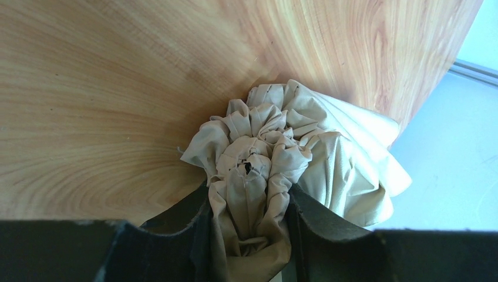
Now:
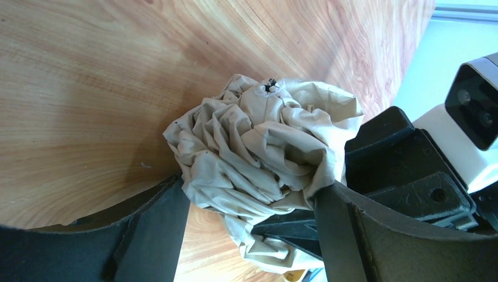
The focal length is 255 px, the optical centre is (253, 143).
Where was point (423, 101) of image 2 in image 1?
[423, 148]
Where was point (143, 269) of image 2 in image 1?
on the gripper
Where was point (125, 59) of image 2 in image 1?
[199, 38]
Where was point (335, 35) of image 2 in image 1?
[372, 65]
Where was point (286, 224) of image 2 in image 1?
hidden
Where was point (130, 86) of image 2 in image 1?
[194, 66]
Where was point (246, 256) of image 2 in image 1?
moved
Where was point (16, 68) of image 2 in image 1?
[102, 19]
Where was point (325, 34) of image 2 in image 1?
[365, 62]
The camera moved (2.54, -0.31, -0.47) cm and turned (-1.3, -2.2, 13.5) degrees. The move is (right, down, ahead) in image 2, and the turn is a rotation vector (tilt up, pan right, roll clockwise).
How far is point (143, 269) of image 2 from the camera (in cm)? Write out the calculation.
Same point in image 1: it moves with the camera, so can't triangulate
Depth: about 8.3 cm
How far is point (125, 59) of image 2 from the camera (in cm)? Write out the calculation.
Same point in image 1: (199, 38)
Lens distortion: small
Corrected for the turn = (199, 38) rotated by (1.3, 2.2, -13.5) degrees = (185, 47)
Parallax in x = 185 - 125 = 60 px
Pixels from centre = 185 - 253 = -68 px
Depth = (focal length * move right - pixels from centre * move ahead) / parallax = (255 * 2.54 - (-68) * (-0.47)) / 60 = (647.7 - 31.96) / 60 = 615.74 / 60 = 10.3 cm
